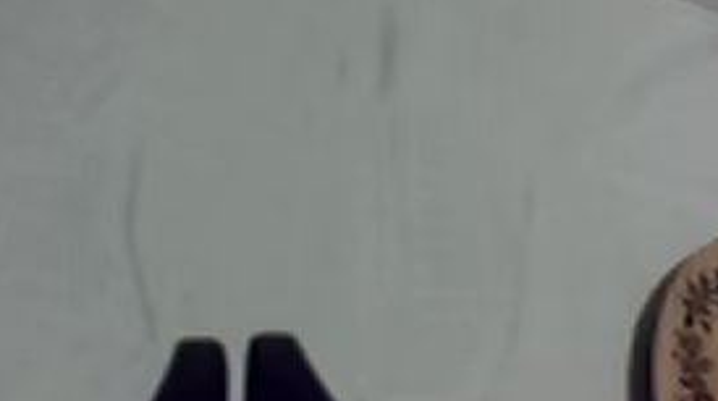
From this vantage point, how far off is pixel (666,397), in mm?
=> approximately 395 millimetres
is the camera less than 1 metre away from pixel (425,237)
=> yes
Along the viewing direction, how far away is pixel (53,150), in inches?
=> approximately 15.5 inches
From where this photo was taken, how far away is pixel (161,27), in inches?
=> approximately 18.7 inches
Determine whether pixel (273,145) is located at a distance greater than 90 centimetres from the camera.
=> no
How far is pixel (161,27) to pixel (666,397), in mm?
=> approximately 286 millimetres
